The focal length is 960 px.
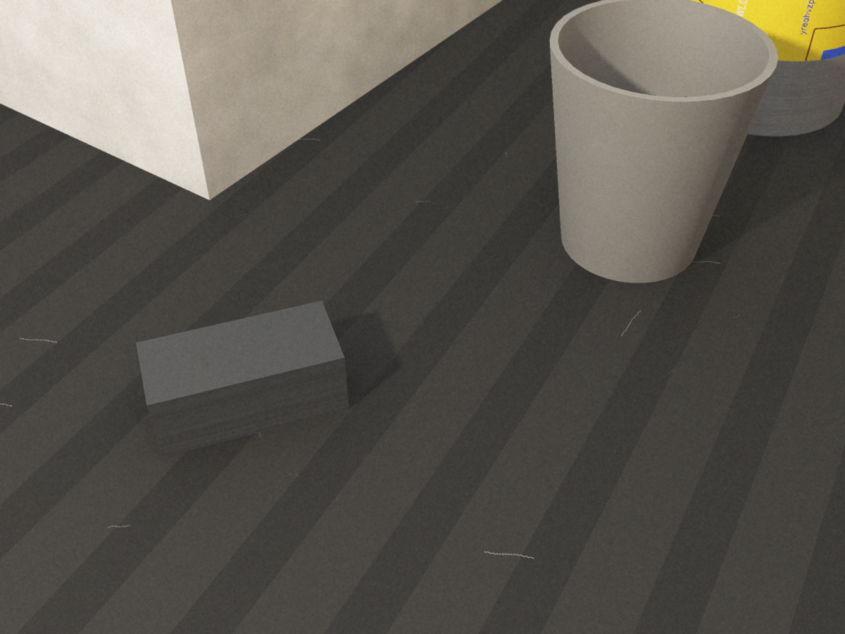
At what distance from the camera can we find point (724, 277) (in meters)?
0.390

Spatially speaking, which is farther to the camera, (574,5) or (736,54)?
(574,5)

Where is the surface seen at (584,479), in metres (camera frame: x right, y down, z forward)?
(0.053, 0.053, 0.315)

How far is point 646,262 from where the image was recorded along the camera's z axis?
14.90 inches

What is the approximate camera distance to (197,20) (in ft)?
1.260

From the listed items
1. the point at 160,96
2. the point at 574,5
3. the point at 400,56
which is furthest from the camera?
the point at 574,5

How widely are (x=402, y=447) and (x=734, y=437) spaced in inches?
4.47

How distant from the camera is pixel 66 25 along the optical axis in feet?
1.380

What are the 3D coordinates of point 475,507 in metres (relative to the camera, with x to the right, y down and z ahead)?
(0.017, 0.061, 0.308)

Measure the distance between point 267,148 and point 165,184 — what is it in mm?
50

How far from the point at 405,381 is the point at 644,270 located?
4.29 inches

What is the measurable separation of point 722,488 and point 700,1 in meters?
0.250

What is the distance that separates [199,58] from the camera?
393mm

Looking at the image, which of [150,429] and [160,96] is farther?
[160,96]

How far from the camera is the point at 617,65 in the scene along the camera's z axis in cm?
39.0

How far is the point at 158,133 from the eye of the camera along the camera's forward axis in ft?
1.398

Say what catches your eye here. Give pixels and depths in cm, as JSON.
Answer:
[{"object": "cup", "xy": [645, 145], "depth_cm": 33.4}]

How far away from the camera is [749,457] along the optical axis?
32.2 centimetres
